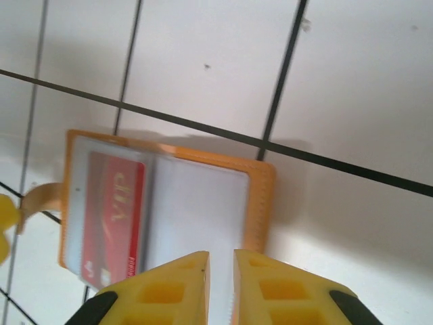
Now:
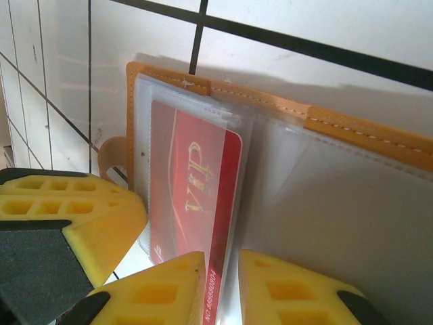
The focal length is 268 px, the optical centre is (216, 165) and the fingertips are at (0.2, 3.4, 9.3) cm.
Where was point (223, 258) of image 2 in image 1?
[137, 244]
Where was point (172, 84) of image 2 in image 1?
[103, 141]
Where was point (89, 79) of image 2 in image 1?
[26, 149]
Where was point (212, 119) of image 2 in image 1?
[130, 157]
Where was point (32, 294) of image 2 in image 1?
out of view
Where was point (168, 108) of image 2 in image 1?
[101, 155]
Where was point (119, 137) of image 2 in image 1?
[53, 183]
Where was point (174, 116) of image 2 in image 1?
[104, 159]
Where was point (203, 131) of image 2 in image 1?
[124, 165]
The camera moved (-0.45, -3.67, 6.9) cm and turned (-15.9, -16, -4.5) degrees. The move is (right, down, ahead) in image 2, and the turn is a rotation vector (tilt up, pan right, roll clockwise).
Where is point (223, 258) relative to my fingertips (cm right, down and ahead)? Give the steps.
Match in image 1: (137, 244)
Lens distortion: small
Corrected for the turn = (137, 244) rotated by (15.9, 16, 4.5) degrees = (213, 162)
Parallax in y = 162 − 258 = -96 px
Pixels from centre = 162 − 165 = -3 px
Depth = (focal length × move down − pixels from centre × move ahead) / parallax = (268 × (-3.67) − (-3) × 6.9) / (-96) = (-983.56 − (-20.7)) / (-96) = -962.86 / (-96) = 10.0 cm
Right of the camera = (x − centre x) × depth / focal length = (223 − 216) × 10.0 / 268 = 0.3 cm
Down from the camera = (y − centre y) × depth / focal length = (258 − 165) × 10.0 / 268 = 3.5 cm
Offset = (right, down, depth) − fingertips = (0.3, 3.5, 10.0) − (0.2, 3.4, 9.3) = (0.1, 0.1, 0.7) cm
Would closing now pinch that exact spot? maybe
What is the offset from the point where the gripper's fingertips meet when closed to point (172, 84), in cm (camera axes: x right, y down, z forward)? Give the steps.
Match in image 1: (103, 141)
Lens distortion: small
Corrected for the turn = (103, 141) rotated by (15.9, 16, 4.5) degrees = (185, 60)
Parallax in y = 60 − 84 = -24 px
Pixels from centre = 60 − 165 = -105 px
Depth = (focal length × move down − pixels from centre × move ahead) / parallax = (268 × (-3.67) − (-105) × 6.9) / (-24) = (-983.56 − (-724.5)) / (-24) = -259.06 / (-24) = 10.8 cm
Right of the camera = (x − centre x) × depth / focal length = (172 − 216) × 10.8 / 268 = -1.8 cm
Down from the camera = (y − centre y) × depth / focal length = (84 − 165) × 10.8 / 268 = -3.3 cm
Offset = (right, down, depth) − fingertips = (-1.8, -3.3, 10.8) − (0.2, 3.4, 9.3) = (-2.0, -6.7, 1.5) cm
Would closing now pinch that exact spot? no
